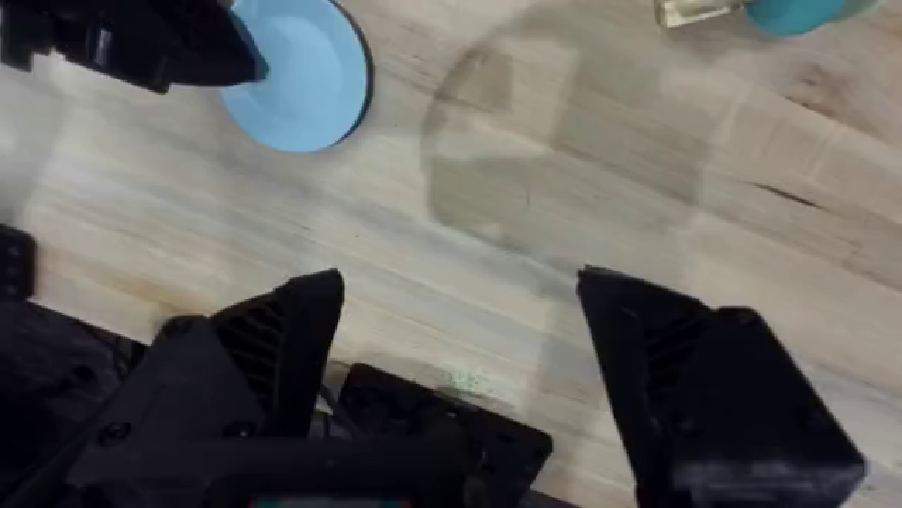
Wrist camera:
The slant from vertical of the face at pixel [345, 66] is 81 degrees.
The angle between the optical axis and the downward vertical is 24 degrees.
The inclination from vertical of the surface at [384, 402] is 86 degrees.
